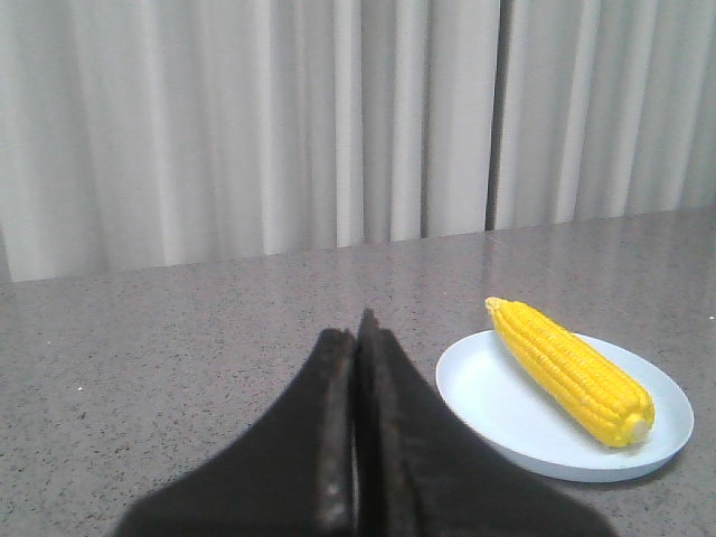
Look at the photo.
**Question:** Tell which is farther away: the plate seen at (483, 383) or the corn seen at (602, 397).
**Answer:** the plate

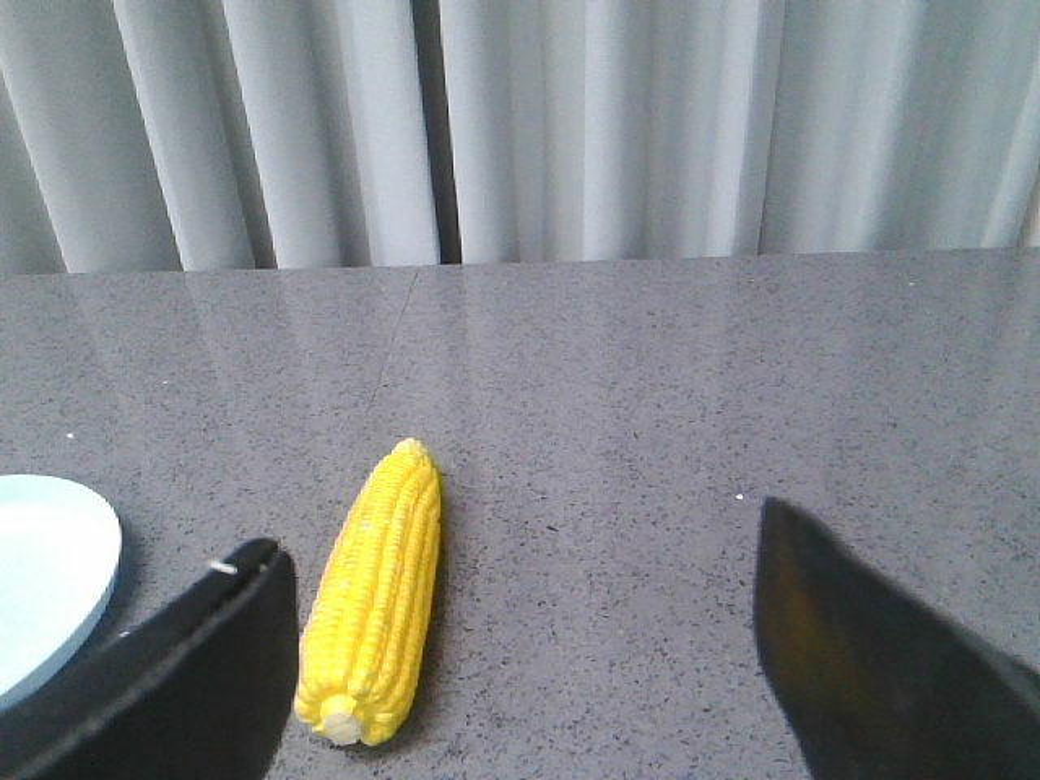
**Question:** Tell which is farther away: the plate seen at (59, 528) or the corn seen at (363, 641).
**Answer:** the plate

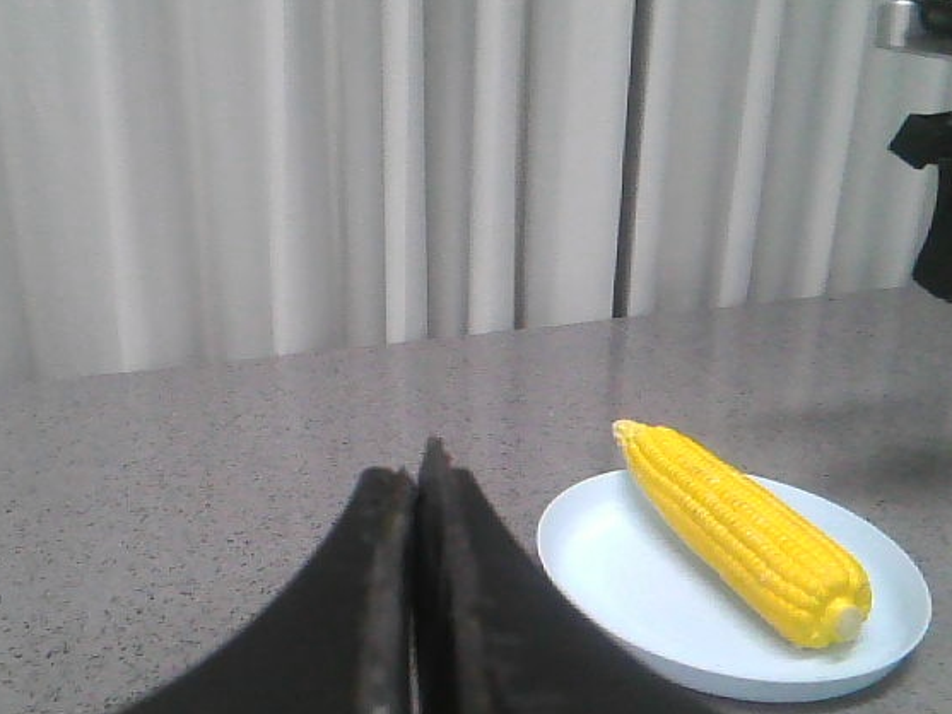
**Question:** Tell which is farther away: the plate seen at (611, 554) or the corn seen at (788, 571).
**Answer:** the plate

